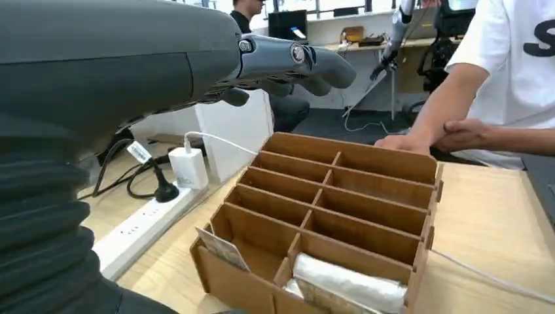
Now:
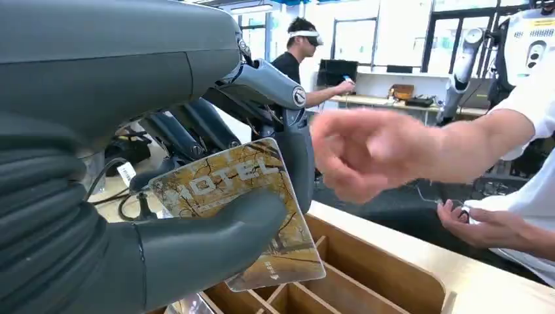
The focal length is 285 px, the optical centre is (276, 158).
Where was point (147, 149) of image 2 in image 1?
[130, 132]
